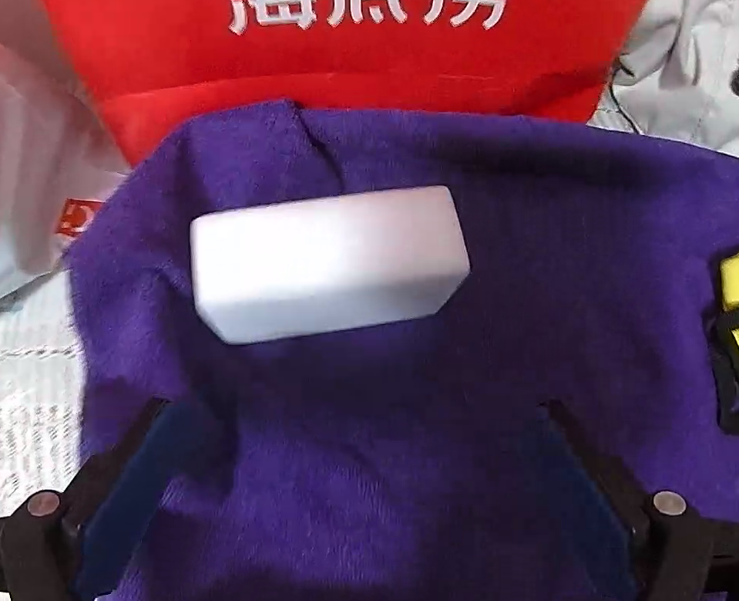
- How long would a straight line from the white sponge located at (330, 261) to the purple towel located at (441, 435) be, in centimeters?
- 7.7 cm
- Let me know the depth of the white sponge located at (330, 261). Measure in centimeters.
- 13.2 cm
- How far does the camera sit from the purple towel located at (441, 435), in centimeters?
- 16.5 cm
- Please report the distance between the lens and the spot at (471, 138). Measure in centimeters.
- 18.3 cm
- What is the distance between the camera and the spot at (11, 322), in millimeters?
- 171 mm
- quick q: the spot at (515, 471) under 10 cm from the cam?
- nope
